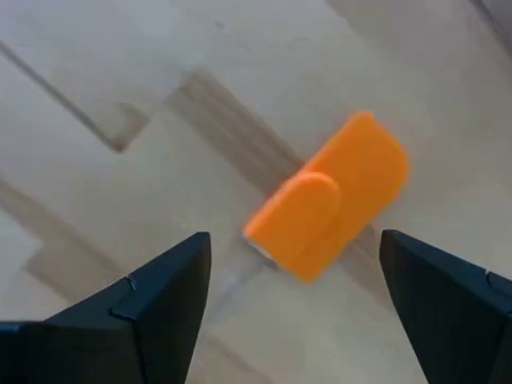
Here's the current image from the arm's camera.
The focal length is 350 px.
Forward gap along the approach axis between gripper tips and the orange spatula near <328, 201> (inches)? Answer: 0.7 inches
